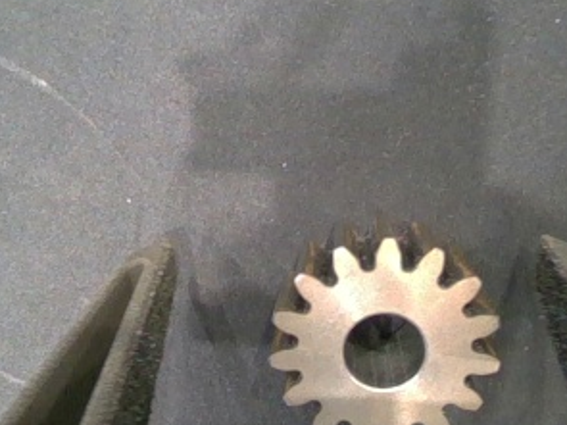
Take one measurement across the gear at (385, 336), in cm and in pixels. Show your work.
Physical size ≈ 3.8 cm
Opposite edges: (273, 342), (493, 332)
Apparent size = sqrt((493 - 273)^2 + (342 - 332)^2) = 220 px
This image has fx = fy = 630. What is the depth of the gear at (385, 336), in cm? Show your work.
Depth = focal length * physical size / apparent size = 630 * 3.8 / 220 = 10.9 cm
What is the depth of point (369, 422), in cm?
11.1
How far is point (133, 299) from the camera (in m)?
0.10
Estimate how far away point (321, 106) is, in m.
0.12
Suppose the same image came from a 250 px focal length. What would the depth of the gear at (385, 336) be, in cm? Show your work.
Depth = focal length * physical size / apparent size = 250 * 3.8 / 220 = 4.3 cm
